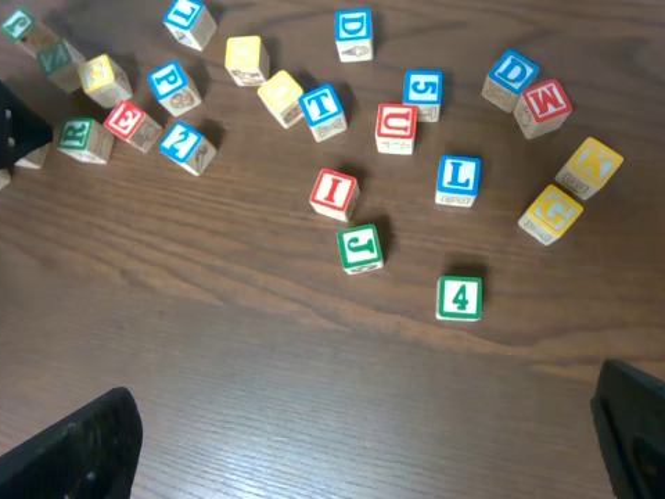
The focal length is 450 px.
How much distance separates the camera from the surface at x=266, y=463?
34.8 cm
How much distance separates the camera from the surface at x=493, y=165?
36.4 cm
How much distance separates the camera from the surface at x=403, y=304?
35.4 cm
How much distance separates the camera from the surface at x=435, y=276?
35.4 cm
How much distance separates the camera from the surface at x=240, y=82?
41.0 cm
How much distance separates the camera from the surface at x=87, y=179?
42.3 cm
Estimate how far the surface at x=87, y=179 lies from the surface at x=435, y=276 in the physical scene.
32.7 cm
